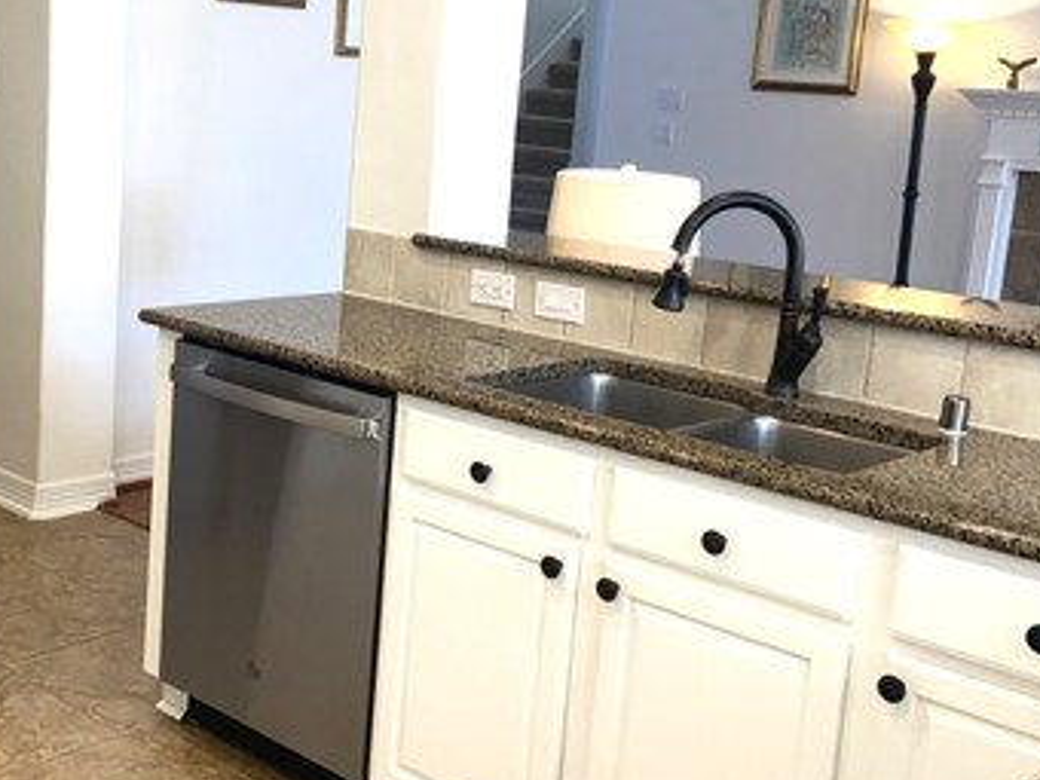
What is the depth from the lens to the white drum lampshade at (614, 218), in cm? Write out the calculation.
Edges: (549, 198), (703, 197)
Actual span parallel to the image plane ≈ 33.4 cm
Apparent span = √((703 - 549)² + (198 - 197)²) = 154 px
Focal length ≈ 1680 px
Depth = focal length · actual span / apparent span = 1680 · 33.4 / 154 = 364.4 cm
